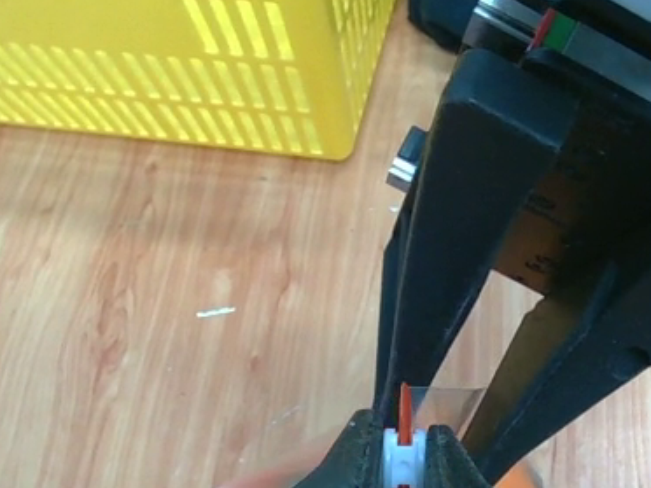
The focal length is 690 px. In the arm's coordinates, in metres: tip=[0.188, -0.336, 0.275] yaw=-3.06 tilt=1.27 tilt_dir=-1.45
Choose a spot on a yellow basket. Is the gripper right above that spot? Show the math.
Yellow basket: pixel (216, 34)
Where the gripper would land: (404, 432)
Gap right in the image ≈ -0.125 m
Gap up in the image ≈ 0.253 m
Image right, in the arm's axes = (cos(yaw), sin(yaw)) = (cos(-3.06), sin(-3.06)) = (-0.997, -0.082)
Image up, in the arm's axes = (-sin(yaw), cos(yaw)) = (0.082, -0.997)
Move = gap right × image right + gap up × image up = -0.125 × (-0.997, -0.082) + 0.253 × (0.082, -0.997) = (0.145, -0.242) m
New position = tip + move = (0.188, -0.336) + (0.145, -0.242) = (0.333, -0.578) m
Distance to move = √(0.145² + (-0.242)²) = 0.282 m
Lined up (within 0.02 m)? 0.282 ≥ 0.02, so no
